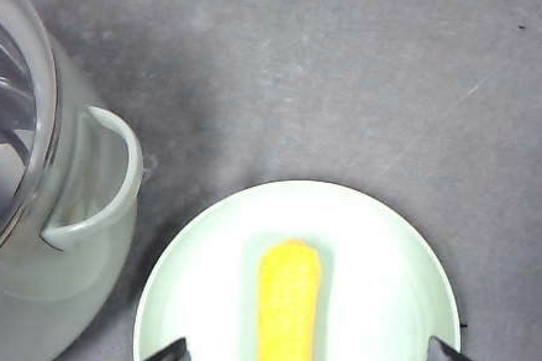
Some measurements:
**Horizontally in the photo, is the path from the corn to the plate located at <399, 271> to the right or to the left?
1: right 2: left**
1

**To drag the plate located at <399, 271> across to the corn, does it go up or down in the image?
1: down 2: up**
1

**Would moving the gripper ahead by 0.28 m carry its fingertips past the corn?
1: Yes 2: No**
1

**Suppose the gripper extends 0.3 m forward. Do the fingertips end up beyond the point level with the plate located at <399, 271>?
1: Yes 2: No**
1

